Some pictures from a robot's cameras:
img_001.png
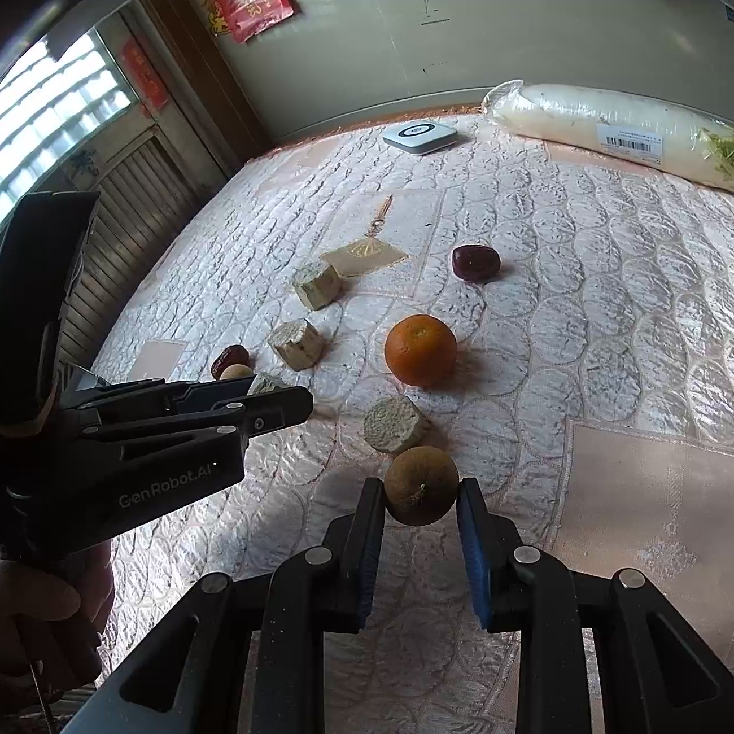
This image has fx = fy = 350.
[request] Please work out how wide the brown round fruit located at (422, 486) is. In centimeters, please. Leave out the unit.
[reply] 2.6
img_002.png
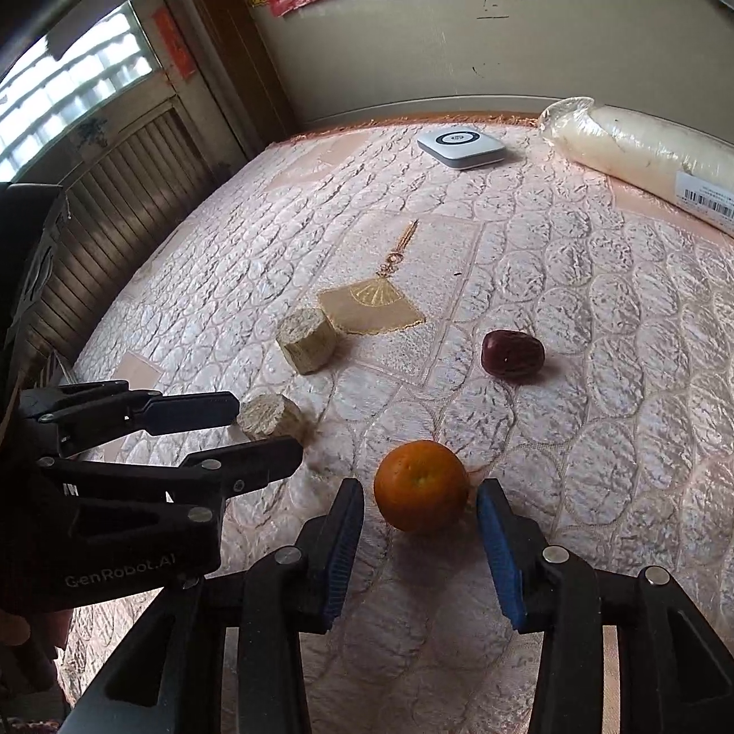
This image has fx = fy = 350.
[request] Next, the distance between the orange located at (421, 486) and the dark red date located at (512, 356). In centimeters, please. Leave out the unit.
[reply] 6.7
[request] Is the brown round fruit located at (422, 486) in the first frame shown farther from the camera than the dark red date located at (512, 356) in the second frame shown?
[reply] no
